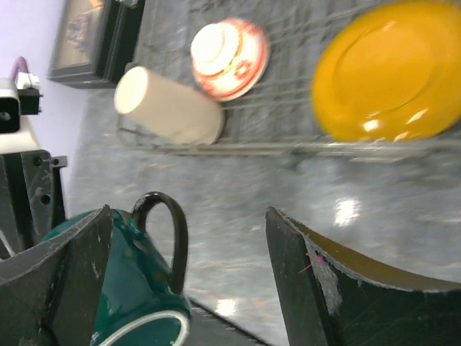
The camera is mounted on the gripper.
Which half of the frame is the better place to drop a tool that must not touch the mug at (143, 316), right or left?
Right

Suppose someone stood far beyond both objects, looking straight back toward the camera. Which would be farther from them, the mug or the beige cup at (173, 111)?
The mug

Reading the photo row by row from the top, which of the beige cup or the mug would you reach first?
The beige cup

If you read the photo like a line of Hebrew text, does the mug come after or before the middle?
After

